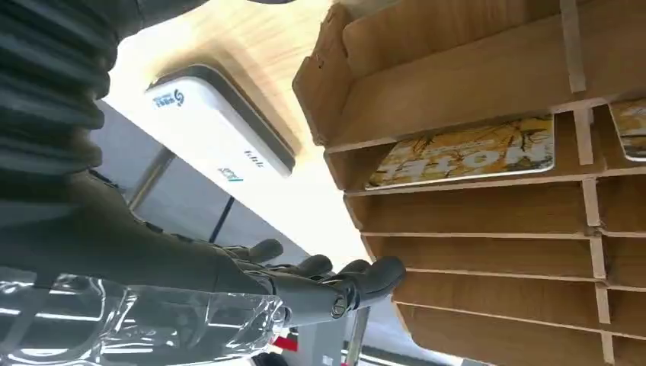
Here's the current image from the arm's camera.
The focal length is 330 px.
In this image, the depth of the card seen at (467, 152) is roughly 11cm.
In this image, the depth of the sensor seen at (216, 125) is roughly 26cm.
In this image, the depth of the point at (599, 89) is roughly 10cm.
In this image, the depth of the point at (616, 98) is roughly 10cm.
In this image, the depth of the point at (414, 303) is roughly 19cm.
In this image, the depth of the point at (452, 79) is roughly 14cm.
